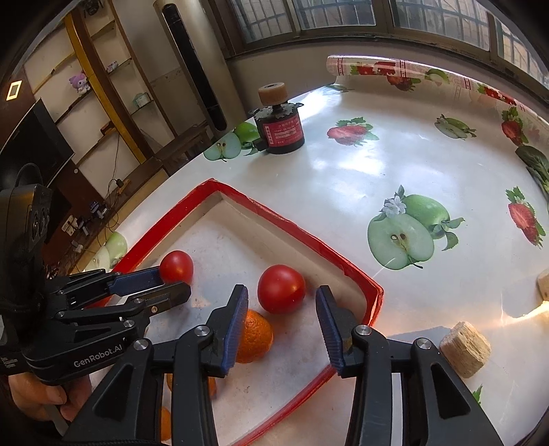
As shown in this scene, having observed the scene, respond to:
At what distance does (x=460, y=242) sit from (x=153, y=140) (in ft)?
7.01

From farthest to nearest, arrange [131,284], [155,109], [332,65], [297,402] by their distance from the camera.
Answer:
[155,109] > [332,65] > [131,284] > [297,402]

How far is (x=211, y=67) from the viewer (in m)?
1.24

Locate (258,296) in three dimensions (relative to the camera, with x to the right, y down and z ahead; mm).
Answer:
(-14, 40, 136)

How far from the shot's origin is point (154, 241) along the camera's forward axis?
0.663 ft

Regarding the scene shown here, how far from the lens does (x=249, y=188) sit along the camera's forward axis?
0.788 ft

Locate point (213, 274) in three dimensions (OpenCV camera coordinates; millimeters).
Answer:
(-59, 34, 178)

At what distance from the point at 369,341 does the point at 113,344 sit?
121mm

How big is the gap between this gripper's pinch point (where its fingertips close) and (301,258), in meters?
0.04

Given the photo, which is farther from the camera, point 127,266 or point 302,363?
point 127,266

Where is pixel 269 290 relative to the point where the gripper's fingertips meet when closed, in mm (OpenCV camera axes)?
(-8, -2, 2)

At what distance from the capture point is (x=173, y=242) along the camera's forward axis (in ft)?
0.71

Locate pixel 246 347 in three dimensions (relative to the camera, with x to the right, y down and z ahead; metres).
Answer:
(-0.019, 0.065, 0.110)

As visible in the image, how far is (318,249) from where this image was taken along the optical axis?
5.60 inches

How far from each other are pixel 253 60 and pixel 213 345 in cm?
191.7

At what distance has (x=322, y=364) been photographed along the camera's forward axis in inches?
4.60

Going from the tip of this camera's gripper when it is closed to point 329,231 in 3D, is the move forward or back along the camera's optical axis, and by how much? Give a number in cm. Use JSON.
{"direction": "forward", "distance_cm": 4.9}

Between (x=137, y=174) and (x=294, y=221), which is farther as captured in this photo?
(x=137, y=174)

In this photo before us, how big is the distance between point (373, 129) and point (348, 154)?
0.08 m

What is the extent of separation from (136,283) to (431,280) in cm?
24.5

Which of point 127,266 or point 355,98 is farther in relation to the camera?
point 355,98

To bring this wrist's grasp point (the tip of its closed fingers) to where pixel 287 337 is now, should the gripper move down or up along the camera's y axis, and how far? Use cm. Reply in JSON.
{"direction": "down", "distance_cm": 3.3}

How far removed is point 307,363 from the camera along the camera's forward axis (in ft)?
0.39

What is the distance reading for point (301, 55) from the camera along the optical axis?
1029mm

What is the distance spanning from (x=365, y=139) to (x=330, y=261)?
0.20 m

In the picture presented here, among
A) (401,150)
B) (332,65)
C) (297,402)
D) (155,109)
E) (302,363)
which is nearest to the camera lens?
(297,402)

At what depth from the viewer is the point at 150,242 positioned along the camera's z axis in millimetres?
199
